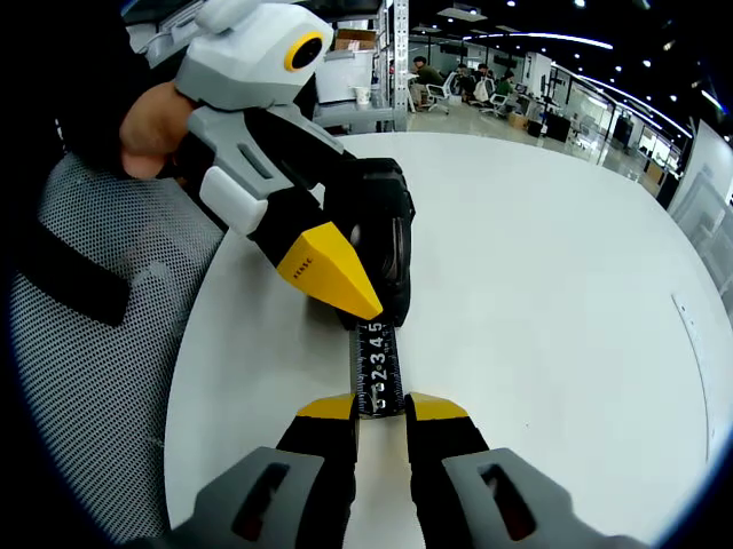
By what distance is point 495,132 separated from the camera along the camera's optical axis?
2.692 meters

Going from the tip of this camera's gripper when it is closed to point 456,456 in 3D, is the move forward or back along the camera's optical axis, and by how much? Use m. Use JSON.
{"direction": "back", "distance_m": 0.070}

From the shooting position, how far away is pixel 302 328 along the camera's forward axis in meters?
0.156

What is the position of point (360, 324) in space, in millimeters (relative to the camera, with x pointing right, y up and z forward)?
(-9, -26, 139)

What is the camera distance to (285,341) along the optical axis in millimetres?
150

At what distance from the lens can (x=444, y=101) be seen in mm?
3362

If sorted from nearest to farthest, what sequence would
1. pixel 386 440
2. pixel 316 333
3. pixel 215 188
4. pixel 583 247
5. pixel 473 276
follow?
pixel 215 188 < pixel 386 440 < pixel 316 333 < pixel 473 276 < pixel 583 247

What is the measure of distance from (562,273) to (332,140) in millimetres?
229

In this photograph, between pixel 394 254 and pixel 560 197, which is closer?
pixel 394 254

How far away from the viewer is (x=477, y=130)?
262.0 cm

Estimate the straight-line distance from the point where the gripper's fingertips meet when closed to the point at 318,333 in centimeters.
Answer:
5.6

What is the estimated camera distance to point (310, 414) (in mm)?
82

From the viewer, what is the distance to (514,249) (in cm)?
19.7

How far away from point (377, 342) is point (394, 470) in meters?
0.074

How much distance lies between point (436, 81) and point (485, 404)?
15.015ft

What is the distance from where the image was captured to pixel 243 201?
0.275 feet

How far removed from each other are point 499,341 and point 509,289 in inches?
1.86

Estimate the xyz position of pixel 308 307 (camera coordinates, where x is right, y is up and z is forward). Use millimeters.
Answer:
(-47, -19, 167)

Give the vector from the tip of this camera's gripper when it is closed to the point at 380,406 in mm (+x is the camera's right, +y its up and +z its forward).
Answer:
(-1, 0, -19)

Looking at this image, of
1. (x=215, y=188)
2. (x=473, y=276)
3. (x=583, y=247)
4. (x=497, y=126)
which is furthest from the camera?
(x=497, y=126)

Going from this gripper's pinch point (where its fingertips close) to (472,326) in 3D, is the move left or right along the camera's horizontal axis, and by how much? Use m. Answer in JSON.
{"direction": "right", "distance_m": 0.061}

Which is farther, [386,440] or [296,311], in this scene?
[296,311]

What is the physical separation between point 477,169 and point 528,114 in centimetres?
452.9

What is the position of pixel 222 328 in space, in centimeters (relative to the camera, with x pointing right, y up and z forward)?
(-11.6, -3.7, 15.6)

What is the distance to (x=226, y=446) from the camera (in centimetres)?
10.1

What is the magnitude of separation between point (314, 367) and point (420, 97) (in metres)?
4.341

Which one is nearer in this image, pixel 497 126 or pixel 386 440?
pixel 386 440
